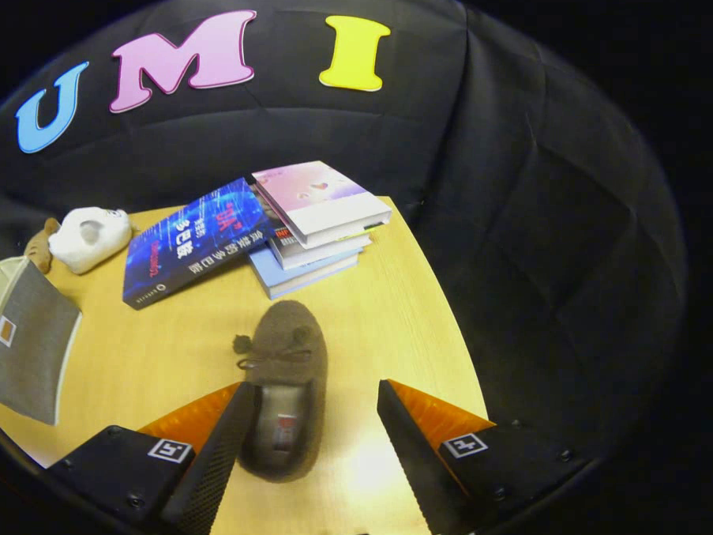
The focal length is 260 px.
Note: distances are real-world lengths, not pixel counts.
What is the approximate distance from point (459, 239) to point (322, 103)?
60.7 centimetres

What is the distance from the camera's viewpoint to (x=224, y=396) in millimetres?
111

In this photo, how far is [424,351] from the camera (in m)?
0.321

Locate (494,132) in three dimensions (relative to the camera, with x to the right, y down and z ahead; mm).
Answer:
(397, -425, 541)

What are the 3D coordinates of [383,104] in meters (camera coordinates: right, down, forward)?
(0.093, -0.496, 0.558)

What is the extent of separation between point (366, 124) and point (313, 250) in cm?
48.2

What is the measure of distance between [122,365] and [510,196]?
0.907 meters

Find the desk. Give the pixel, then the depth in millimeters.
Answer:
(404,322), 359 millimeters

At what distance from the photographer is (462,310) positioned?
0.843 meters

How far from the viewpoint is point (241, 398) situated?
0.363 feet

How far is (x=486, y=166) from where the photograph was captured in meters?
0.617

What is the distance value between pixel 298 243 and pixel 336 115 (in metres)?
0.450

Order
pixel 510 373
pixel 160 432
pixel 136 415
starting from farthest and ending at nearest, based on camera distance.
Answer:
pixel 510 373, pixel 136 415, pixel 160 432

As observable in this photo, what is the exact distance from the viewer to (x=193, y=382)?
0.238 metres

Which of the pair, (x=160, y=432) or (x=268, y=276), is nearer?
(x=160, y=432)

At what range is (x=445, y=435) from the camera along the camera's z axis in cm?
7.9

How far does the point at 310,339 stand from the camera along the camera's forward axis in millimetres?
240

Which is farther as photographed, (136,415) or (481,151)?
(481,151)
